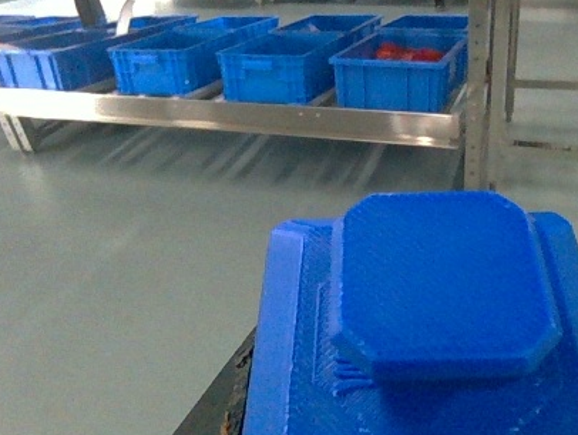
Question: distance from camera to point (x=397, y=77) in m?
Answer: 1.67 meters

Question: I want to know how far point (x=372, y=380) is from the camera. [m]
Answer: 0.06 meters

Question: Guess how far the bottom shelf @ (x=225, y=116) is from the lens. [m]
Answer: 1.96 meters

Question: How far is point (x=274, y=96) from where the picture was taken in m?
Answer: 1.92 meters

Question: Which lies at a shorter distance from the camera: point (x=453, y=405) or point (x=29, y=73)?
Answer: point (x=453, y=405)

